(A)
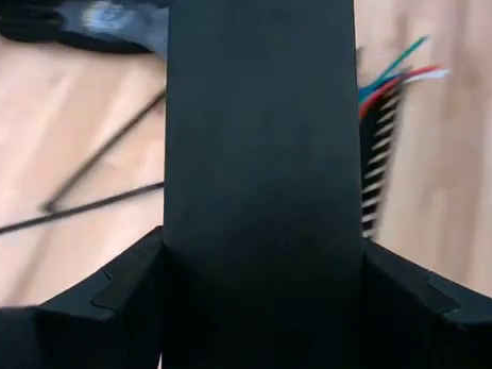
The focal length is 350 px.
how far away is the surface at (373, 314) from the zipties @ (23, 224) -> 10.6 inches
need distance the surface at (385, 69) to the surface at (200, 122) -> About 13.1 inches, straight-line.
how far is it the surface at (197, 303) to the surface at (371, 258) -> It's about 1.7 inches.
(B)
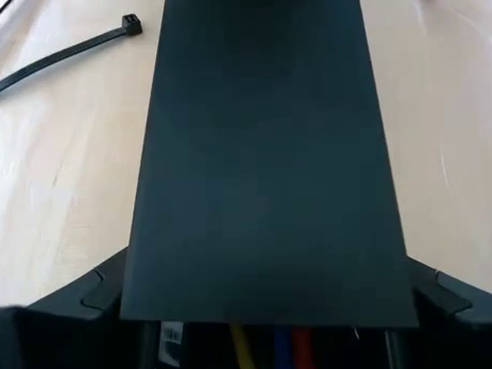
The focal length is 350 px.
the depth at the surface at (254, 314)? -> It's 2.5 inches away.
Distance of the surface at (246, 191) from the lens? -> Around 2.8 inches.
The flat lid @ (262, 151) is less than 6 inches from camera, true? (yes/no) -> yes
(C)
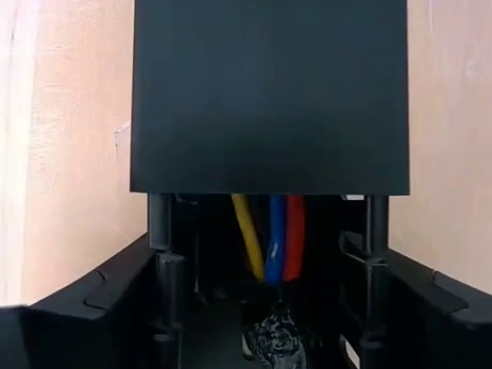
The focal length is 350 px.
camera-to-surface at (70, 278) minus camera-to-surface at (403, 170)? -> 1.2 inches behind.
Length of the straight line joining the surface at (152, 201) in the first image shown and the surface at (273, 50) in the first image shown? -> My estimate is 8.4 inches.
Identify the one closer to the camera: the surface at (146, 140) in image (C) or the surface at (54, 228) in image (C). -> The surface at (146, 140) in image (C) is closest.
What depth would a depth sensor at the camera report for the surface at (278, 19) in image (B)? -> 3.6 inches.
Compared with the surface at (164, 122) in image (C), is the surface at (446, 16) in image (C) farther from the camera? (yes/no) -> yes
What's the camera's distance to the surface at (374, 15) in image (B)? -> It's 6.1 inches away.
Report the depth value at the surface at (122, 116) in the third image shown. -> Approximately 4.0 inches.
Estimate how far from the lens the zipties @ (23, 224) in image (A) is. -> It's 10.2 inches away.
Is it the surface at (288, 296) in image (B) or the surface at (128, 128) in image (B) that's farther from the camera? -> I'd go with the surface at (128, 128) in image (B).
